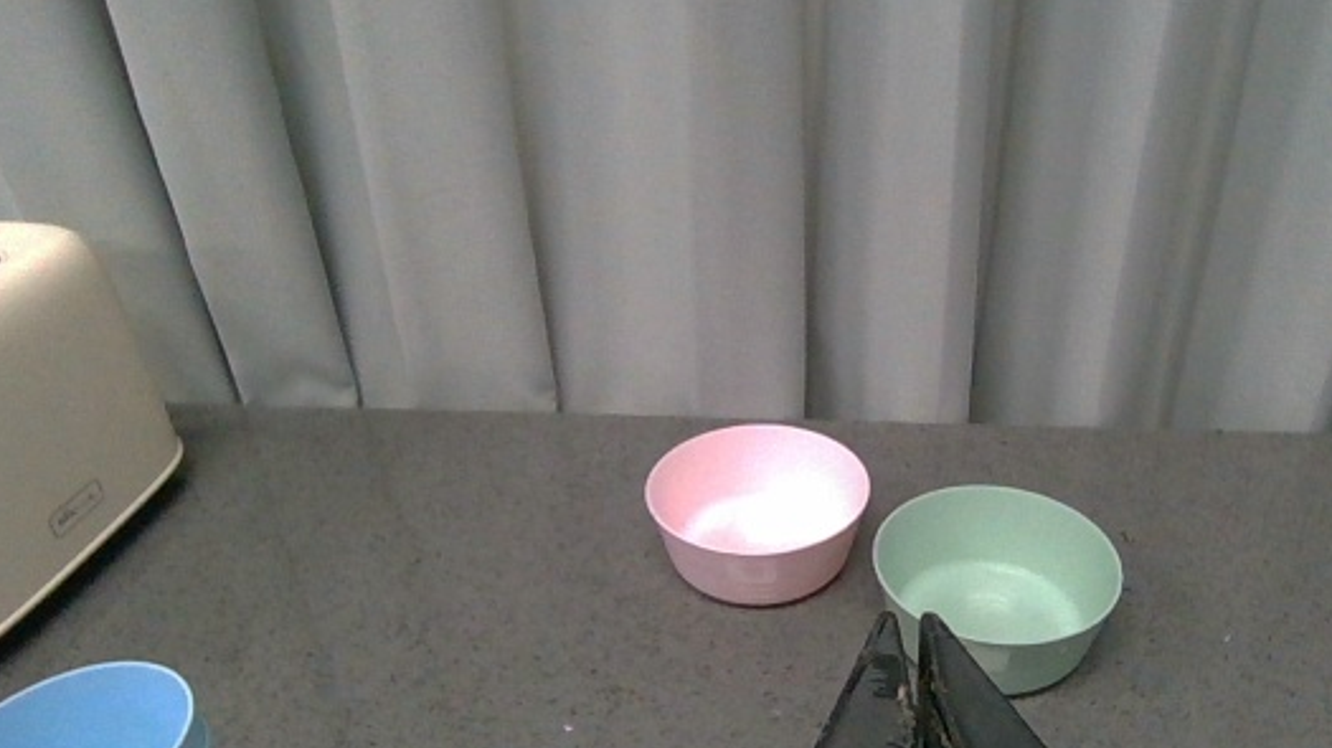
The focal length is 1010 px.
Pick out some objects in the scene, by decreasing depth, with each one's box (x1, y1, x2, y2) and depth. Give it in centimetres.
pink bowl: [644, 423, 870, 606]; 59.2 cm
green bowl: [873, 484, 1121, 695]; 53.3 cm

